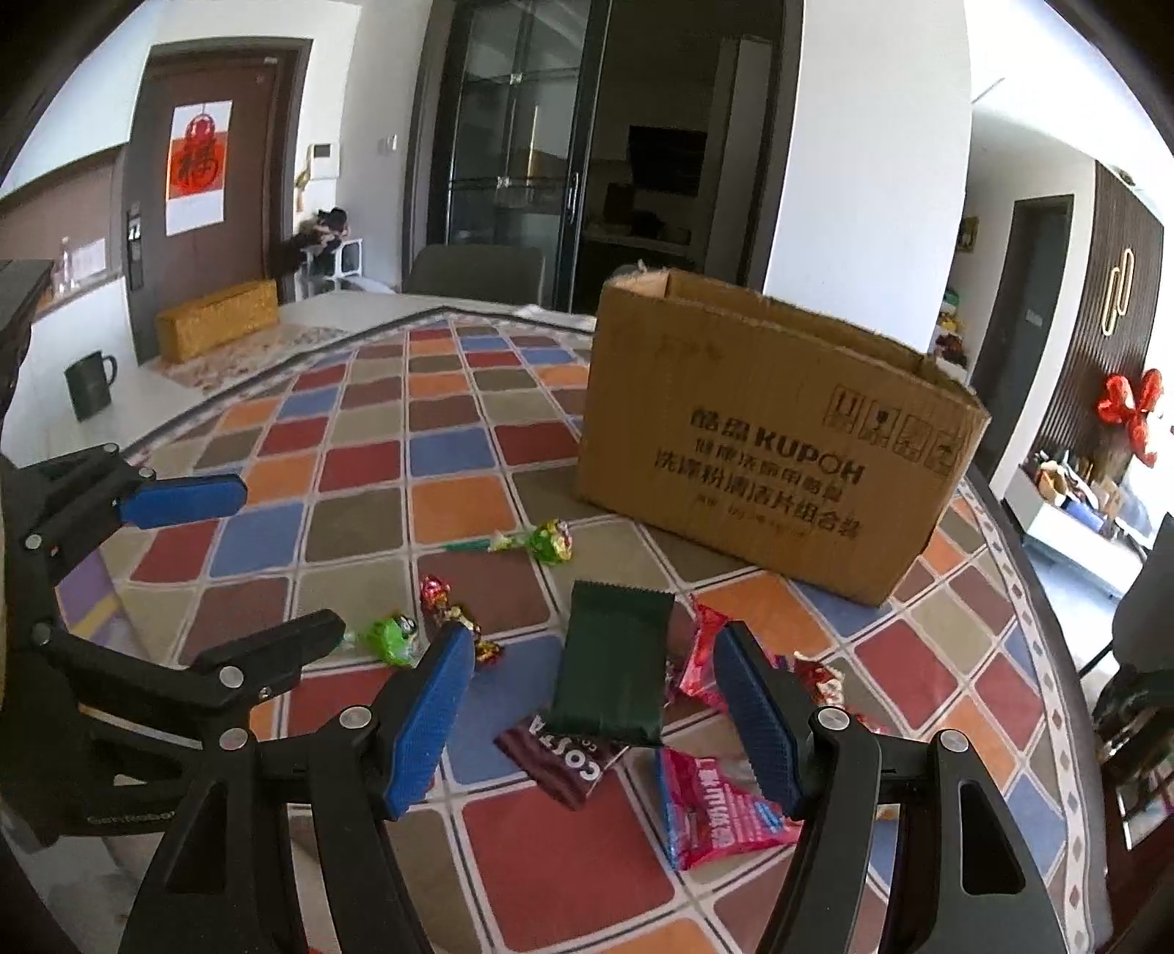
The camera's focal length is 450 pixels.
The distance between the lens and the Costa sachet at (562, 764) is 16.3 cm.
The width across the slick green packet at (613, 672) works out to 4.6 cm.
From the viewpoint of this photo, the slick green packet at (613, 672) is 18.8 cm away.
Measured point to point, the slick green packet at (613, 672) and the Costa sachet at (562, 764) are 4.7 cm apart.
